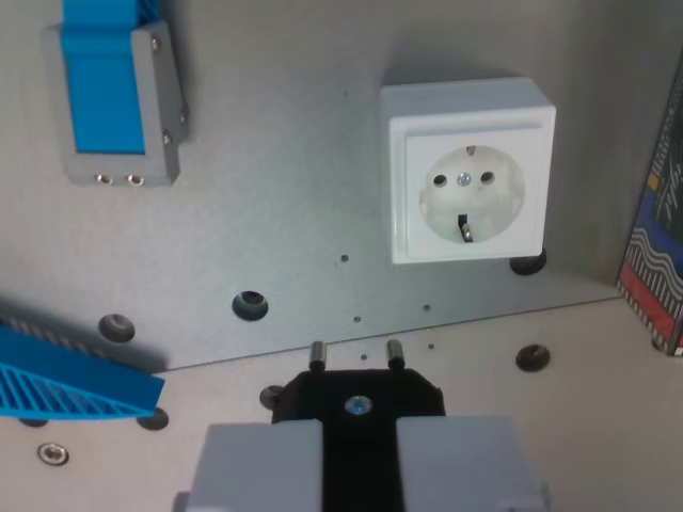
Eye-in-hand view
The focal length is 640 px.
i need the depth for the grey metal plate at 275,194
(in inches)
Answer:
It's about 12 in away.
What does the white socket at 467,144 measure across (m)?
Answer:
0.06 m wide.
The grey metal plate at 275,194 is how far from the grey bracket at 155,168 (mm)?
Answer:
Roughly 64 mm.
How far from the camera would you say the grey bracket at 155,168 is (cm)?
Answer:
About 25 cm from the camera.
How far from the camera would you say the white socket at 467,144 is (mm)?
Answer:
It's roughly 238 mm from the lens.
